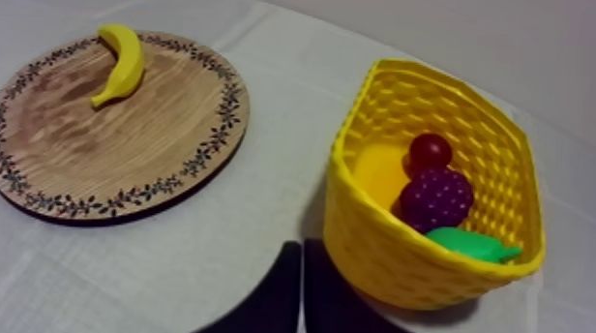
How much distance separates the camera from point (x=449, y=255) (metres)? 0.204 m.
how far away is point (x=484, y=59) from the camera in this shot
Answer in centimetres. 56.6 cm.
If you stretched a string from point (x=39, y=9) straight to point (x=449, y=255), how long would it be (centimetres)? 67.5 cm.
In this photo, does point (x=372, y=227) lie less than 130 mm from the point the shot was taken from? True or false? False.
